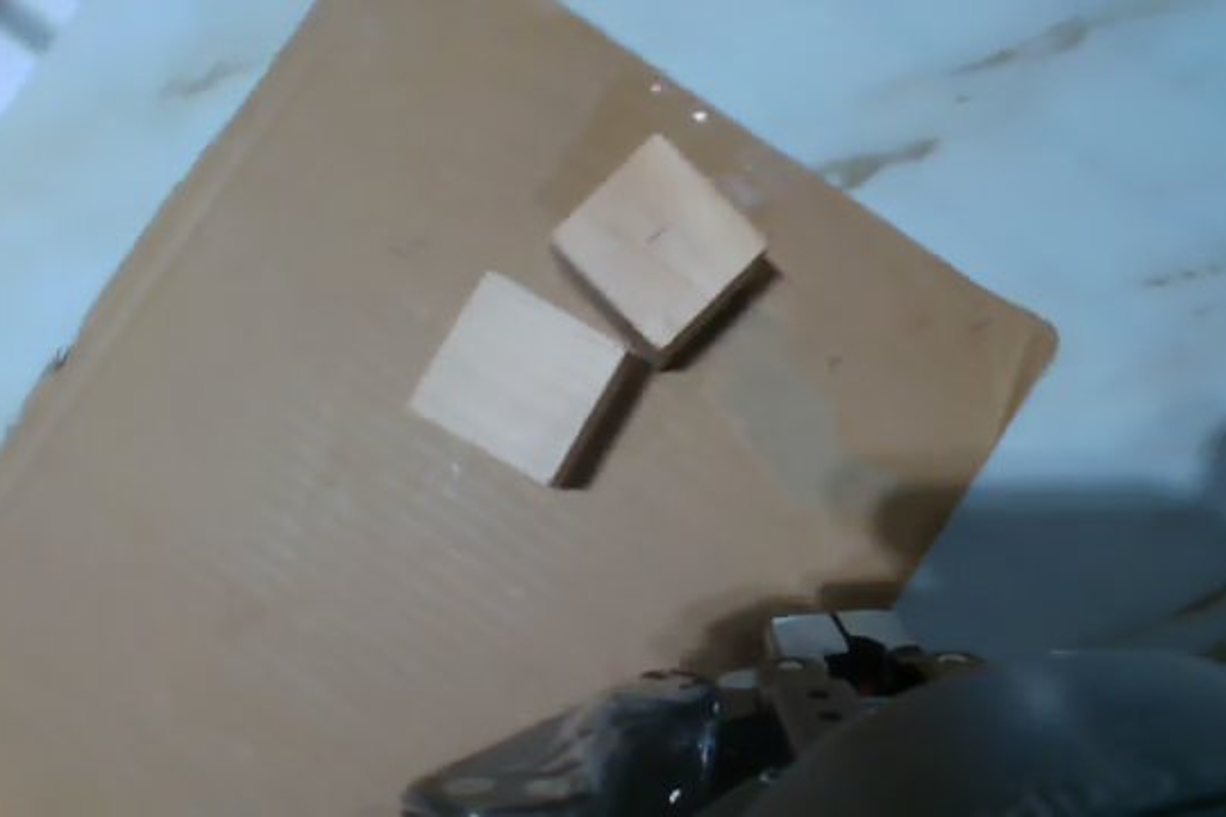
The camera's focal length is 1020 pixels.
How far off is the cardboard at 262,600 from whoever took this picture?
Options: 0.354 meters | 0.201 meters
0.354 meters
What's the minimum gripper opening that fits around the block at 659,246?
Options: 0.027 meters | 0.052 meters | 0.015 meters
0.052 meters
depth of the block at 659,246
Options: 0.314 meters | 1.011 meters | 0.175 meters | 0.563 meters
0.314 meters
